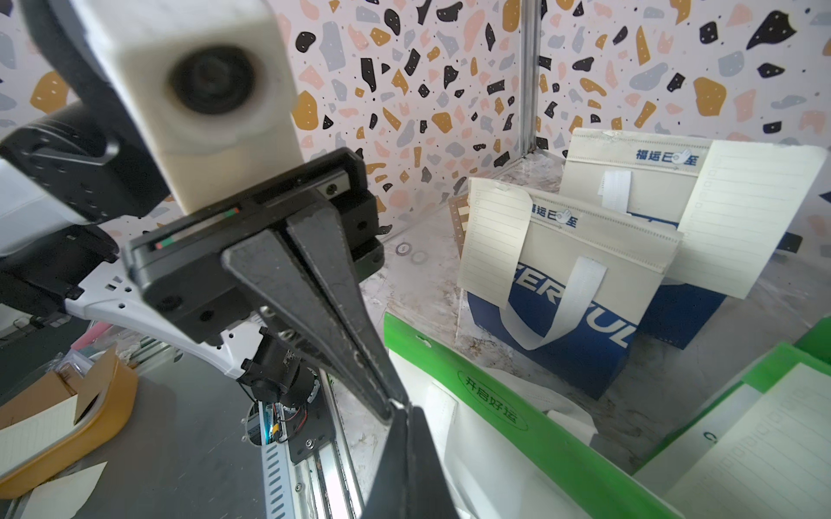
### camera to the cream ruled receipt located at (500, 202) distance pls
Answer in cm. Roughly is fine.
32 cm

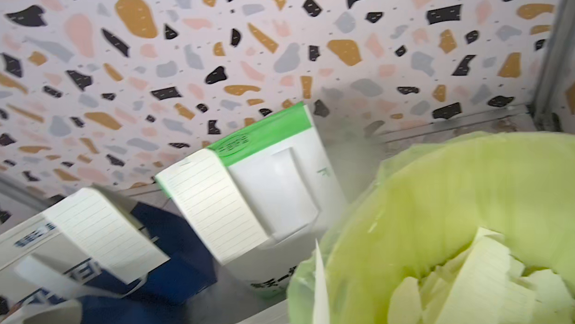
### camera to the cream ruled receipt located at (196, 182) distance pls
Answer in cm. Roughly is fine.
38 cm

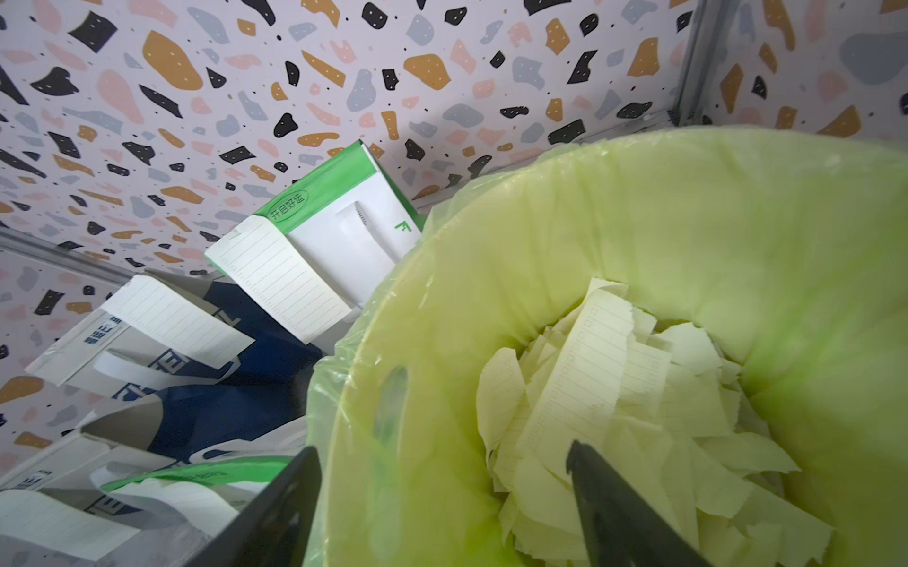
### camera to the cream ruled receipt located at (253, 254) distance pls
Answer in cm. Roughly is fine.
33 cm

